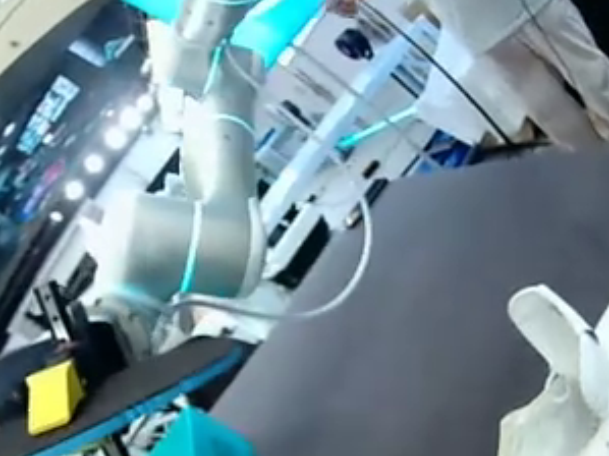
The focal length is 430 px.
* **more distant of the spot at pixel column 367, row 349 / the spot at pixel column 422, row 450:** spot at pixel column 367, row 349
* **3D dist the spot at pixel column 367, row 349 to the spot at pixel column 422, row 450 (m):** 0.242
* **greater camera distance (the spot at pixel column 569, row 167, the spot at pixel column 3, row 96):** spot at pixel column 3, row 96
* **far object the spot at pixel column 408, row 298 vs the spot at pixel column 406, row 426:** spot at pixel column 408, row 298
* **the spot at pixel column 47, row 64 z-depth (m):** 5.140
